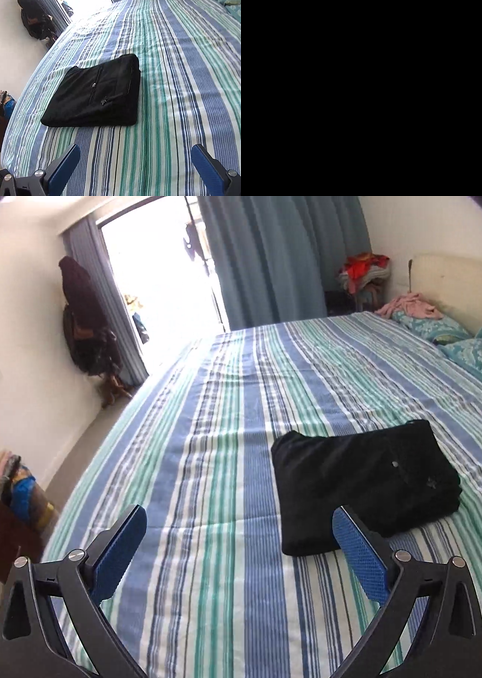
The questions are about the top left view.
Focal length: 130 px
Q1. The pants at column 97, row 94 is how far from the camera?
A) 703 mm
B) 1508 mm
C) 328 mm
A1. C)

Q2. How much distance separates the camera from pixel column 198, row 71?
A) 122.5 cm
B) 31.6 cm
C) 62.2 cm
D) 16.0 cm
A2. B)

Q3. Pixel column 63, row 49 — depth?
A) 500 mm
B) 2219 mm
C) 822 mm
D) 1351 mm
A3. C)

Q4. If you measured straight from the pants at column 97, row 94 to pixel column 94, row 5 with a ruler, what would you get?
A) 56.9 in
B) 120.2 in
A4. B)

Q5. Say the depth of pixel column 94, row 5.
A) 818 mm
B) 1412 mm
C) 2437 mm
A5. C)

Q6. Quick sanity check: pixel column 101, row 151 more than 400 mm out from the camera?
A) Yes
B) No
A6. B)

